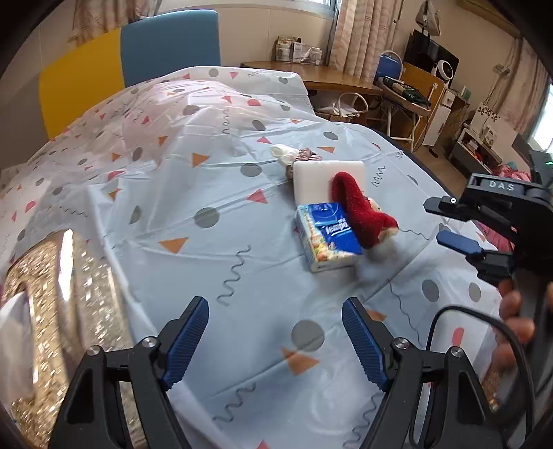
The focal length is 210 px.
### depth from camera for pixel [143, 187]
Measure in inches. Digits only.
10.0

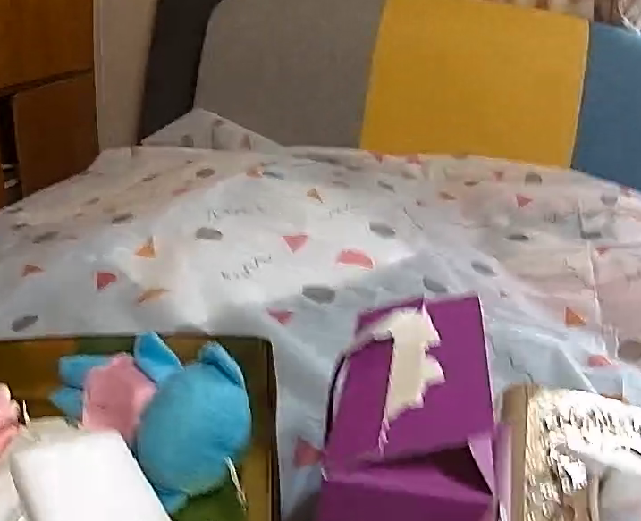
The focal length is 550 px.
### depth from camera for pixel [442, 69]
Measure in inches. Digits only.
37.5

